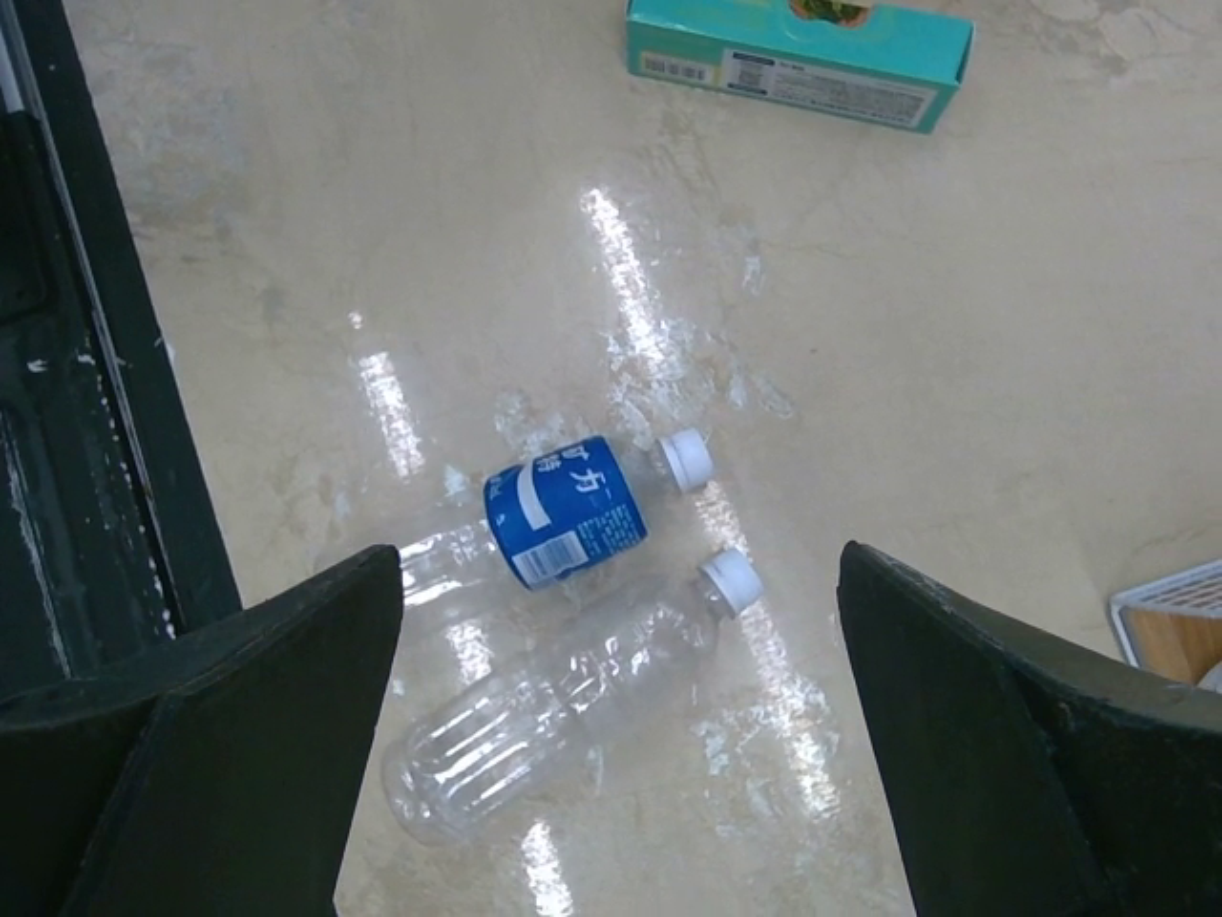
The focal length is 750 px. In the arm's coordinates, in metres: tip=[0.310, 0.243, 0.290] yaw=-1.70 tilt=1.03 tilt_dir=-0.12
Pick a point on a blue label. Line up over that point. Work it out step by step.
Blue label: pixel (562, 511)
Spot straight below the gripper: (633, 575)
Gap right in the picture: about -0.034 m
Gap up in the picture: about 0.031 m
Picture right, in the arm's axes = (cos(yaw), sin(yaw)) = (cos(-1.70), sin(-1.70)) = (-0.129, -0.992)
Picture up, in the arm's axes = (-sin(yaw), cos(yaw)) = (0.992, -0.129)
Move = gap right * picture right + gap up * picture up = -0.034 * (-0.129, -0.992) + 0.031 * (0.992, -0.129) = (0.035, 0.030) m
New position = tip + move = (0.310, 0.243) + (0.035, 0.030) = (0.345, 0.273) m
Length of the move = sqrt(0.035^2 + 0.030^2) = 0.046 m
Lined up to begin with (within 0.02 m)? 0.046 >= 0.02, so no
